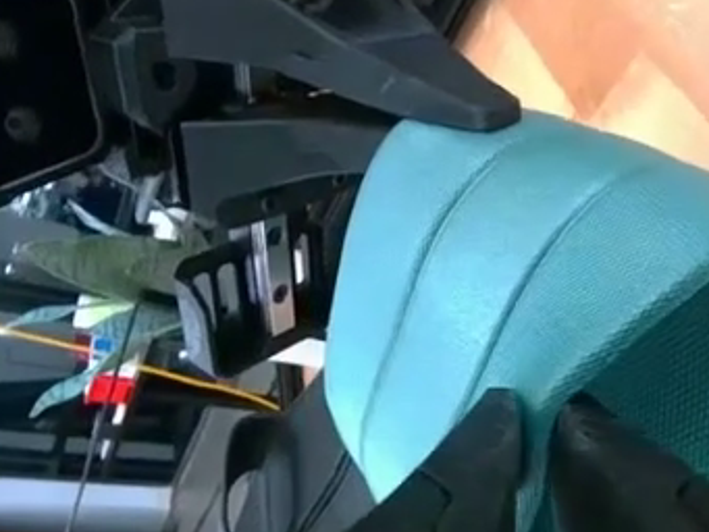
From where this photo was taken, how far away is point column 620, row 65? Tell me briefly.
Depth: 33.5 cm.
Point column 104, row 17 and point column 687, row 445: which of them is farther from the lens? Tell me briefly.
It would be point column 104, row 17.
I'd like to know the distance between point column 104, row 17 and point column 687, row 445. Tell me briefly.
roughly 16.7 cm
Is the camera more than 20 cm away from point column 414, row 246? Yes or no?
no
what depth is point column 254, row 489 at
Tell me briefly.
Point column 254, row 489 sits about 43.1 cm away.
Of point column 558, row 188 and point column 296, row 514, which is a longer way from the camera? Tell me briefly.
Probably point column 296, row 514.
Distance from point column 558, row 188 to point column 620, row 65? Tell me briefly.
26.1 cm or so.
